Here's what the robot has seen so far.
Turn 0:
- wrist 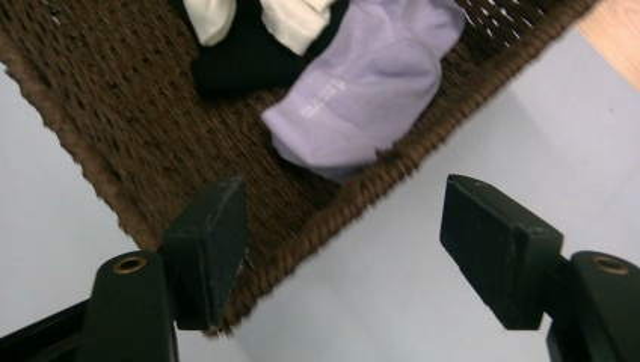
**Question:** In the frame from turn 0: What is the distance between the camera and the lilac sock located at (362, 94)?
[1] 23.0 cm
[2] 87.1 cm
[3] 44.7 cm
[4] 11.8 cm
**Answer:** [1]

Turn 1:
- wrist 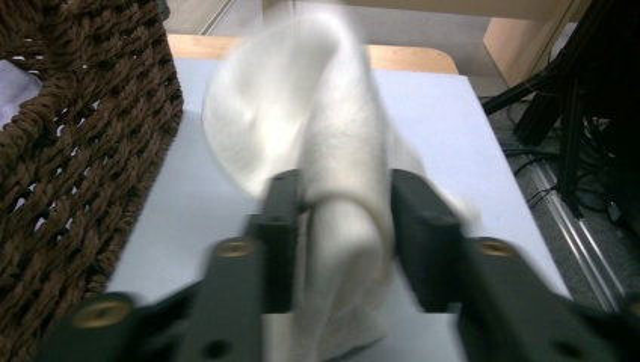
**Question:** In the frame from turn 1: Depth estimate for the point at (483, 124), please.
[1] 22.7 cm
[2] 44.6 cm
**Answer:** [1]

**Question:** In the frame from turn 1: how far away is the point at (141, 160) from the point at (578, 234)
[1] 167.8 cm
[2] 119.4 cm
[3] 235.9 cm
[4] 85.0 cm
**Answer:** [2]

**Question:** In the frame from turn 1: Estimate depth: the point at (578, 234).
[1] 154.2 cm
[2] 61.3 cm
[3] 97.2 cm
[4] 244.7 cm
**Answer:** [3]

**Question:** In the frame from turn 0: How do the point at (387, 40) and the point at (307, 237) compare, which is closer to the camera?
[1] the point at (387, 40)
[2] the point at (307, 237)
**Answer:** [2]

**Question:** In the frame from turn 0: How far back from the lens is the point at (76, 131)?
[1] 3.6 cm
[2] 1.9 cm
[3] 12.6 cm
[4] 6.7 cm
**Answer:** [3]

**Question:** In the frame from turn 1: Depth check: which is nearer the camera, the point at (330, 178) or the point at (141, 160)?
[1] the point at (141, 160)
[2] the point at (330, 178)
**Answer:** [2]

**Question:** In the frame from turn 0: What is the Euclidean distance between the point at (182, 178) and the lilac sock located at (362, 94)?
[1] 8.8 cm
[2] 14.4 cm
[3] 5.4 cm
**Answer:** [2]

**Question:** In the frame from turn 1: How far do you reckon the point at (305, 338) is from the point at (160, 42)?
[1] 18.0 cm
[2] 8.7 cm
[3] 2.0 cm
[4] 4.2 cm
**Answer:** [1]

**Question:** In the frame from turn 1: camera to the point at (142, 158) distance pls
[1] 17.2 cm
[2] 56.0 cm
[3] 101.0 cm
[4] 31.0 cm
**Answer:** [1]

